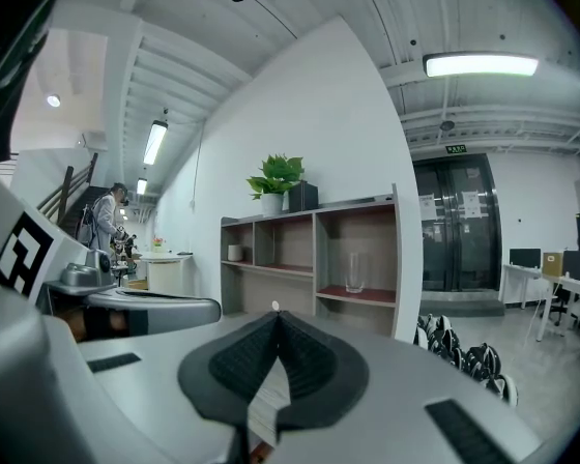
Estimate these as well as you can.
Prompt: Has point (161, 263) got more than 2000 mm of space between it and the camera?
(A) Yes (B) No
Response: (B) No

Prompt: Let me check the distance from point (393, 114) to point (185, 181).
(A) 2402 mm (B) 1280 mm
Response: (A) 2402 mm

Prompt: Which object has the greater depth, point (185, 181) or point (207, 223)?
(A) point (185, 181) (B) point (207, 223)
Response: (A) point (185, 181)

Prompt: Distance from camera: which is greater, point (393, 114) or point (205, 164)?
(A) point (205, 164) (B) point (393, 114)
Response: (A) point (205, 164)

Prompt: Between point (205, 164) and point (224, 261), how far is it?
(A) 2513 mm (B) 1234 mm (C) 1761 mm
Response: (B) 1234 mm

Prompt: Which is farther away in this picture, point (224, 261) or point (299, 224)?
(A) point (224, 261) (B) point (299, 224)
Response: (A) point (224, 261)

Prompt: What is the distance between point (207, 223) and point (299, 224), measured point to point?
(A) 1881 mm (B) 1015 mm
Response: (B) 1015 mm

